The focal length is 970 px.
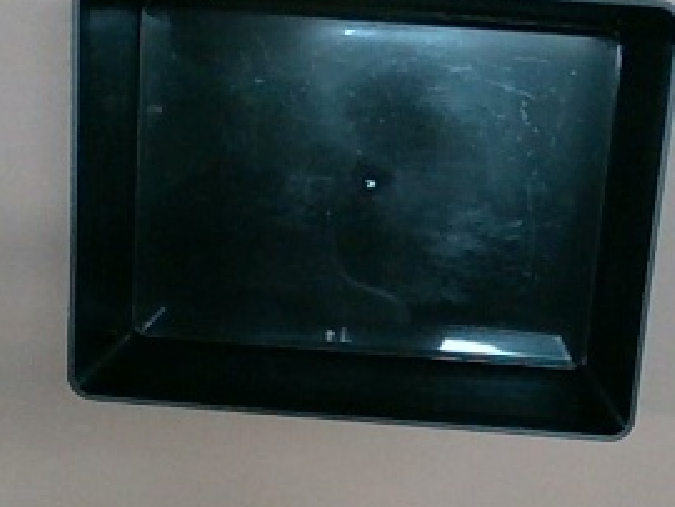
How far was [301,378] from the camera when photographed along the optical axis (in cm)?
59.8

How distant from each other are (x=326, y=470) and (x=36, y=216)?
10.23 inches

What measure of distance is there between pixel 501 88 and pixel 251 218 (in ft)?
0.59

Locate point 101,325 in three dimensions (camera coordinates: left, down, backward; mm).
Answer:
(141, 43, -584)

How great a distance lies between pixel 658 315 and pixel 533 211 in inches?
4.29

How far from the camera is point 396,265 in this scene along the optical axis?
633 mm

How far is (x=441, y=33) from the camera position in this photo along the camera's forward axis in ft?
1.97

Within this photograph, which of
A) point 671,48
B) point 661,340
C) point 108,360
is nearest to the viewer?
point 671,48

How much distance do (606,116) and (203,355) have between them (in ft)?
0.98

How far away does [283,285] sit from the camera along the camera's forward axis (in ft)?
2.10

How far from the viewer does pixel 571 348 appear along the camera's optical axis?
632mm

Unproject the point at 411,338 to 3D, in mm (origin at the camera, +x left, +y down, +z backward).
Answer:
(-49, 56, -641)

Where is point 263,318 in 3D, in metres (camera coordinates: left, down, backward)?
(0.048, 0.043, -0.646)

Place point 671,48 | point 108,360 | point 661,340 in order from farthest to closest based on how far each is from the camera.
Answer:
point 661,340 → point 108,360 → point 671,48

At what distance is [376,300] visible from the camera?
2.094 ft

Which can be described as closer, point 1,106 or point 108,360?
point 108,360

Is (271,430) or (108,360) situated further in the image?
(271,430)

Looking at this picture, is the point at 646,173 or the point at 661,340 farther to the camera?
the point at 661,340

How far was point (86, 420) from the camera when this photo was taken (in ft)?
2.20

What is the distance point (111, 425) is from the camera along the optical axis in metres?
0.67

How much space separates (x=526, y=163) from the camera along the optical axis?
0.61 metres

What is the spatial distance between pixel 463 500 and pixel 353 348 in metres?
0.13

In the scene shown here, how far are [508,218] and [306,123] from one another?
0.14 m
